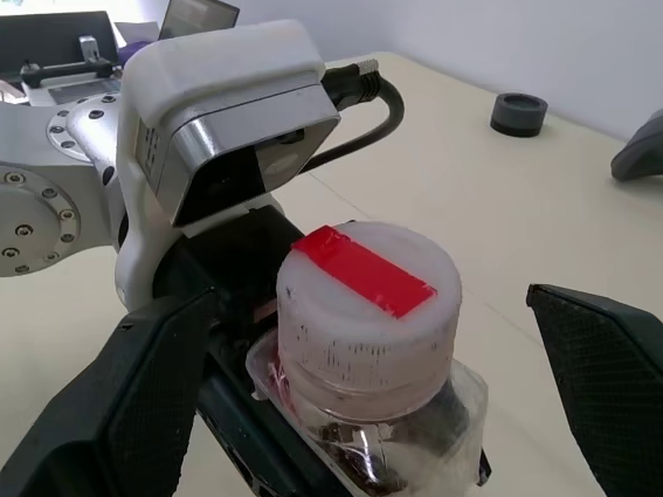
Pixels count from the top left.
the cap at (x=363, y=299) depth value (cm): 9.3
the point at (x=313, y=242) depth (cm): 10.7
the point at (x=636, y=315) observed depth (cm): 7.6
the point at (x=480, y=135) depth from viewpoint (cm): 59.5
